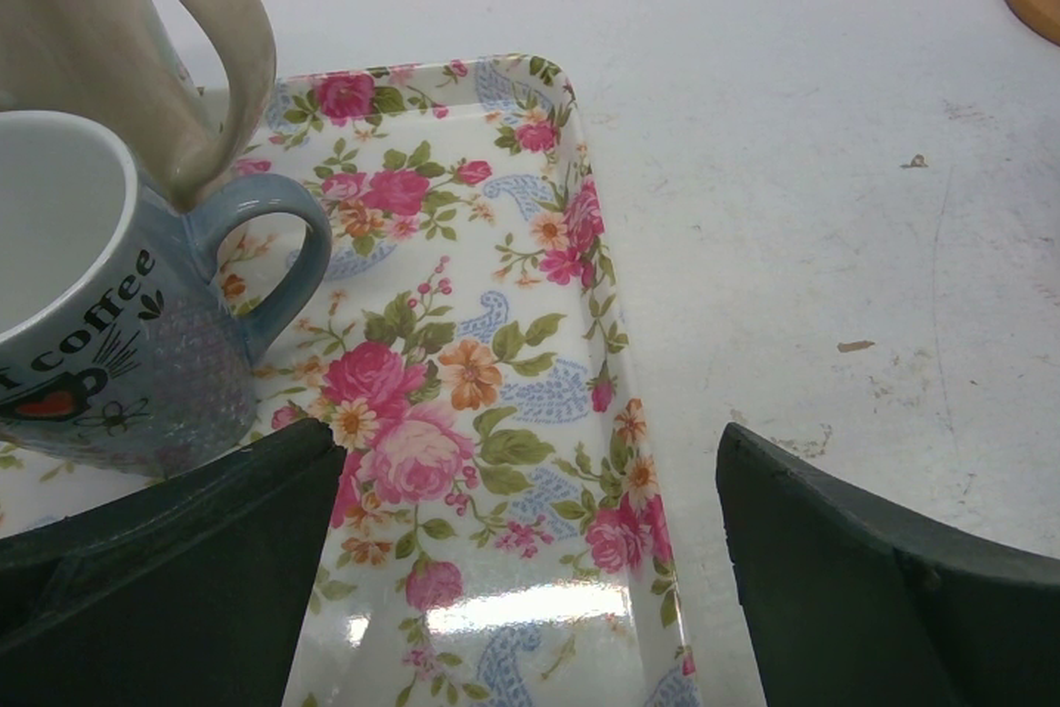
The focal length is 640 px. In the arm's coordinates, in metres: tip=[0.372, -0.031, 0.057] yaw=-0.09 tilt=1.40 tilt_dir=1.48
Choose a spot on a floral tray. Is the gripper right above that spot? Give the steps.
Floral tray: at (496, 589)
Spot straight below the gripper: (529, 495)
Error right in the picture ≈ -0.009 m
Error up in the picture ≈ -0.027 m
Picture right, in the arm's axes = (cos(yaw), sin(yaw)) = (cos(-0.09), sin(-0.09)) = (0.996, -0.090)
Picture up, in the arm's axes = (-sin(yaw), cos(yaw)) = (0.090, 0.996)
Move = error right × picture right + error up × picture up = -0.009 × (0.996, -0.090) + (-0.027) × (0.090, 0.996) = (-0.011, -0.026) m
New position = tip + move = (0.372, -0.031) + (-0.011, -0.026) = (0.361, -0.057) m
Length of the move = √((-0.011)² + (-0.026)²) = 0.028 m
Lined up (within 0.02 m)? 0.028 ≥ 0.02, so no
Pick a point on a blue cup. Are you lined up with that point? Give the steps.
Blue cup: at (87, 347)
Spot straight below the gripper: (529, 495)
Error right in the picture ≈ -0.086 m
Error up in the picture ≈ 0.005 m
Picture right, in the arm's axes = (cos(yaw), sin(yaw)) = (cos(-0.09), sin(-0.09)) = (0.996, -0.090)
Picture up, in the arm's axes = (-sin(yaw), cos(yaw)) = (0.090, 0.996)
Move = error right × picture right + error up × picture up = -0.086 × (0.996, -0.090) + 0.005 × (0.090, 0.996) = (-0.085, 0.013) m
New position = tip + move = (0.372, -0.031) + (-0.085, 0.013) = (0.287, -0.018) m
Length of the move = √((-0.085)² + 0.013²) = 0.086 m
Lined up (within 0.02 m)? 0.086 ≥ 0.02, so no
